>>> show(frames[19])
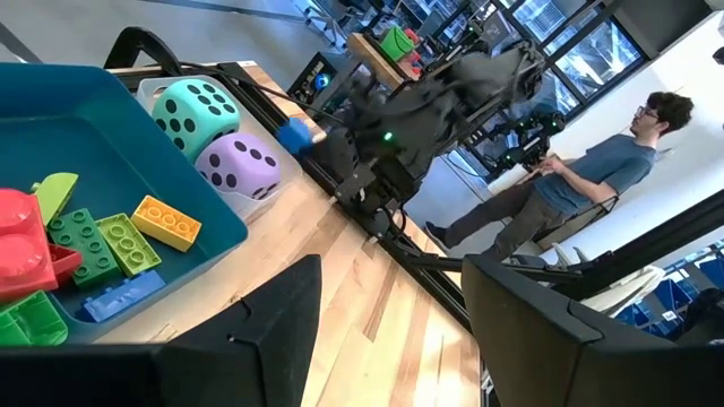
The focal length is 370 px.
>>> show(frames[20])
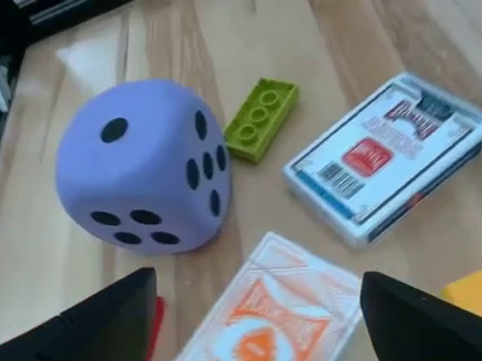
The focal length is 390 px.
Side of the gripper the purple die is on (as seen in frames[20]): left
